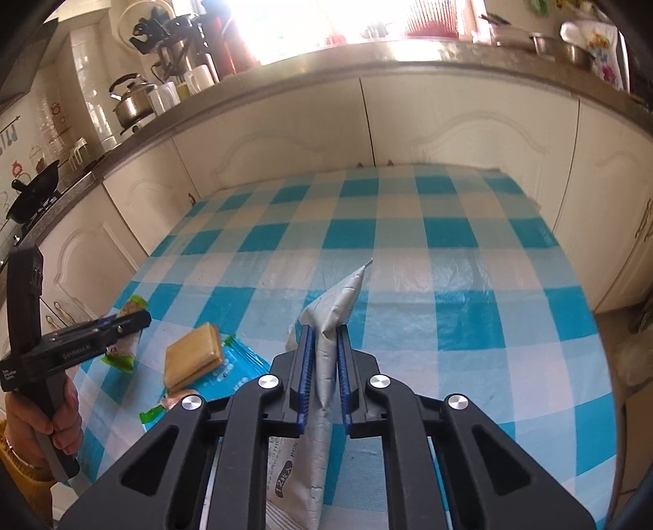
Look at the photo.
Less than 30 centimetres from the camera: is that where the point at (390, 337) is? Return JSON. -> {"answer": true}
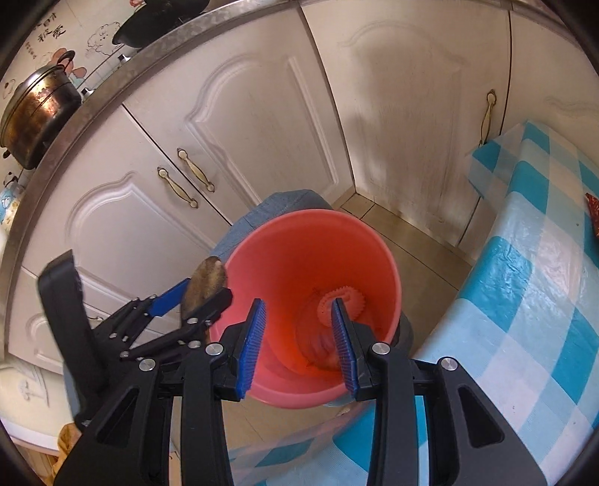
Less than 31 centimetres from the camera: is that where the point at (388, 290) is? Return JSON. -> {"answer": true}
